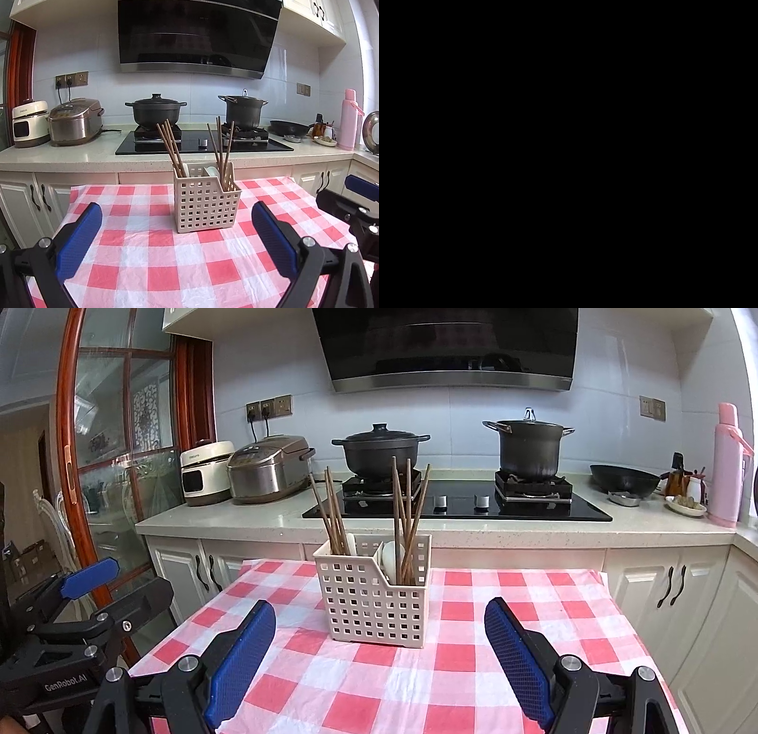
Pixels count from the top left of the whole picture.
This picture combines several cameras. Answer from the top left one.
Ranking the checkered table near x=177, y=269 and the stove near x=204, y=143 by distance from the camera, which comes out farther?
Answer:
The stove is farther.
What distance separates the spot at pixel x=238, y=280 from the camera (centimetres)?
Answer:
The depth is 26.9 cm.
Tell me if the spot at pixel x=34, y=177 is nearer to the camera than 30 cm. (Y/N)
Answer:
N
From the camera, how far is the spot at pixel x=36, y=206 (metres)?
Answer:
0.574 m or so.
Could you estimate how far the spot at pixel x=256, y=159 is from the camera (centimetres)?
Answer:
Depth: 66.3 cm.
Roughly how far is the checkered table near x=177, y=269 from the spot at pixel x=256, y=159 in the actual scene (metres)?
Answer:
approx 0.499 m
